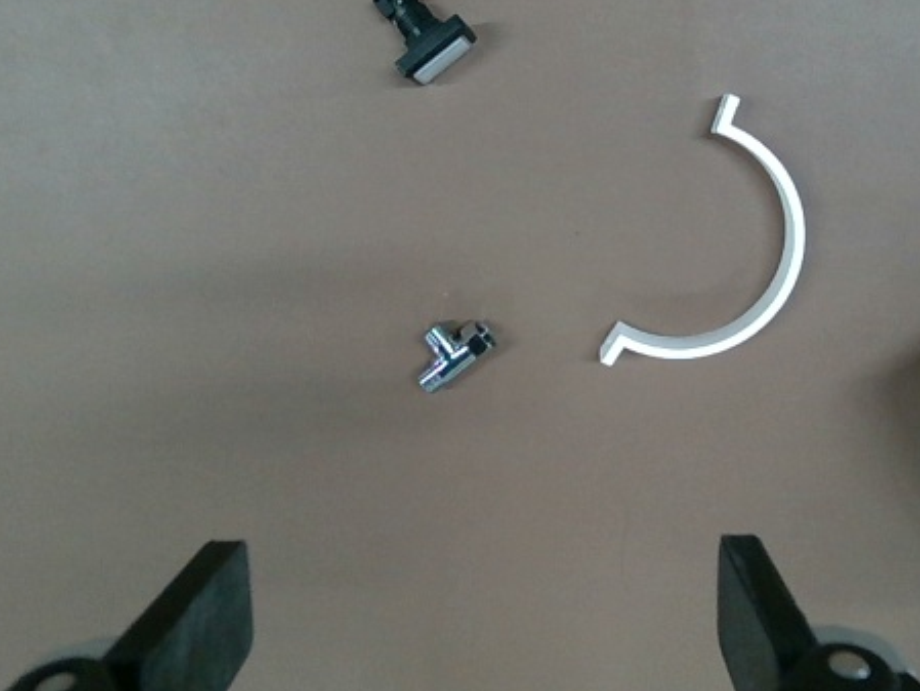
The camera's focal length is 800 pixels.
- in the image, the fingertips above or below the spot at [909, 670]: above
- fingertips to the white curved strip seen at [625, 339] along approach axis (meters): 0.364
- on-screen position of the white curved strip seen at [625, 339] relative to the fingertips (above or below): above
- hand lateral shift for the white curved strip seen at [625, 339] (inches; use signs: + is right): 2.7
